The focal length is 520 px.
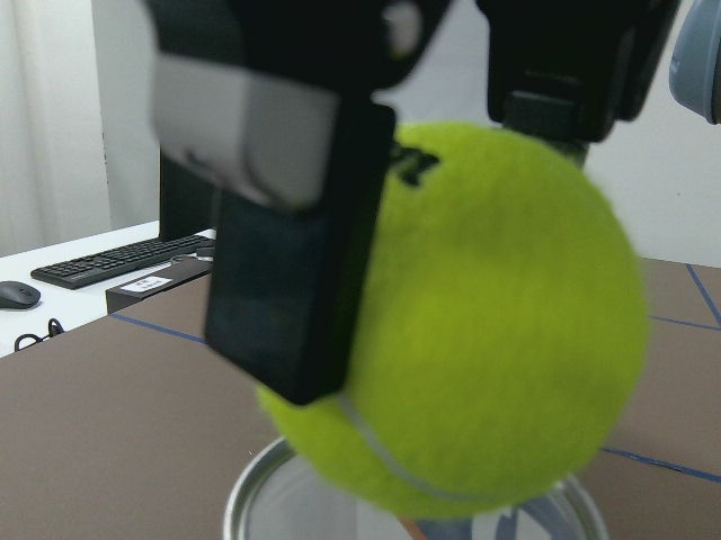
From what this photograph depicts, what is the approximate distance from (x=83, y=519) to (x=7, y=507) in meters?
0.060

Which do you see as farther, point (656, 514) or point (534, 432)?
point (656, 514)

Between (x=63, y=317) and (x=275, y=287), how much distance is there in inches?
39.86

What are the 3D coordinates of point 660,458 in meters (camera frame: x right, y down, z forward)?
(0.274, 0.170, 0.476)

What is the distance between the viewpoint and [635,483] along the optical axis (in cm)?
44.2

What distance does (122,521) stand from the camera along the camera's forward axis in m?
0.373

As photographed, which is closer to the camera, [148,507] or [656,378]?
[148,507]

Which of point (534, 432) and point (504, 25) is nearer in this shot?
point (534, 432)

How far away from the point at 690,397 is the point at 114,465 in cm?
59.3

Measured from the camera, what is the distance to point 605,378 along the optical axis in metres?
0.082

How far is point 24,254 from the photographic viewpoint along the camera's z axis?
1256mm

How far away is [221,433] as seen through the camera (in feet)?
1.566

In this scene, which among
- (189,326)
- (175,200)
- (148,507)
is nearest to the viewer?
(148,507)

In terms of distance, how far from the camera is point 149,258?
123.0 centimetres

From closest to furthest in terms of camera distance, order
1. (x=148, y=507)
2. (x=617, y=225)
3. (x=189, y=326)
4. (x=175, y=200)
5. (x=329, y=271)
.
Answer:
1. (x=329, y=271)
2. (x=617, y=225)
3. (x=148, y=507)
4. (x=189, y=326)
5. (x=175, y=200)

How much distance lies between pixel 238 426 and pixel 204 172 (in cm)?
46.7

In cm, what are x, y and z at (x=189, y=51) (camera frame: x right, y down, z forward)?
(-1.7, -2.2, 5.2)

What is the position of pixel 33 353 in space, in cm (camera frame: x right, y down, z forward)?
(-37.7, 9.4, 60.0)

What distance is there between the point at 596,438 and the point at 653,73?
89 millimetres

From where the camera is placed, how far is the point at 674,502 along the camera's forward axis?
1.385 ft

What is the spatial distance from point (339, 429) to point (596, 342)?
4.2 cm

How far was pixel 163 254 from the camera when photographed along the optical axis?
126.5 centimetres

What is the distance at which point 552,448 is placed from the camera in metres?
0.082
